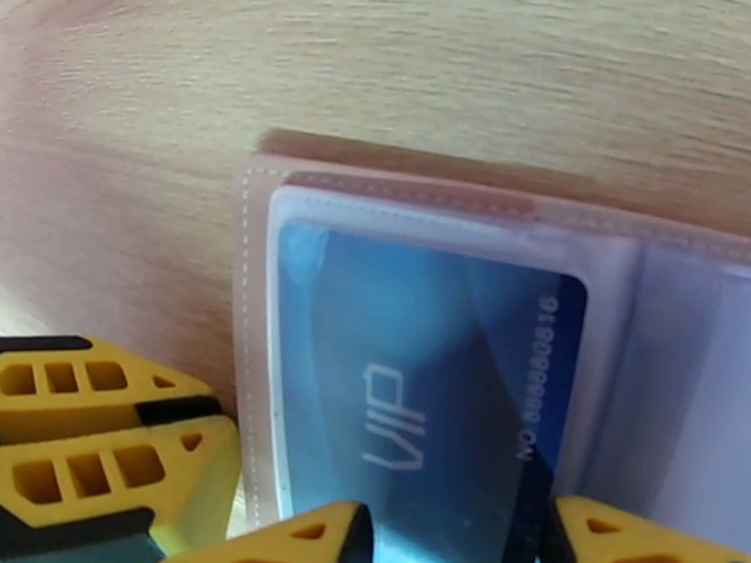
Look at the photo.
**Distance of the card holder at column 458, row 228 from the lens?**
0.087 metres.

**What's the along-axis gap between the gripper tips and the credit card at column 432, row 412?**
0.011 metres.

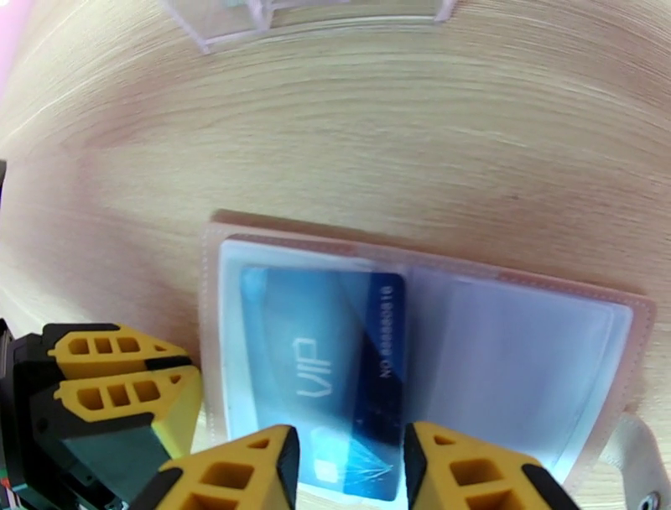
**Distance of the card holder at column 521, row 351 from the lens?**
0.094 metres.

**What's the along-axis gap between the gripper tips and the blue credit card at column 310, row 351?**
0.024 metres.

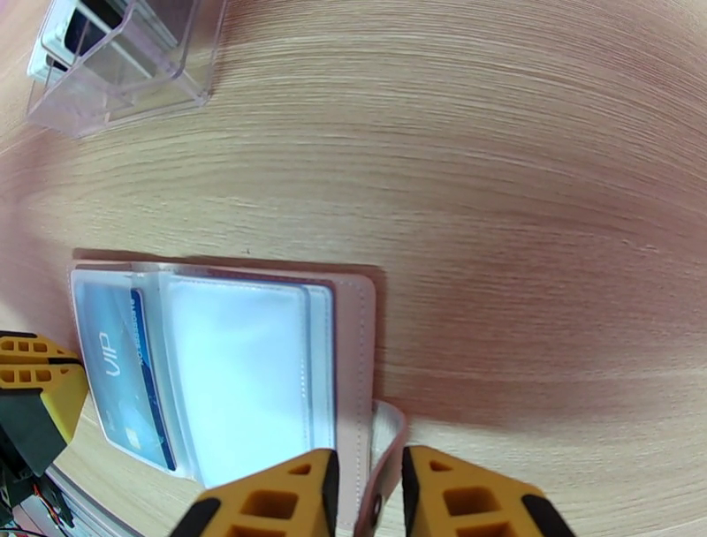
**Distance of the empty sleeve at column 238, row 370 from the lens?**
0.122 metres.

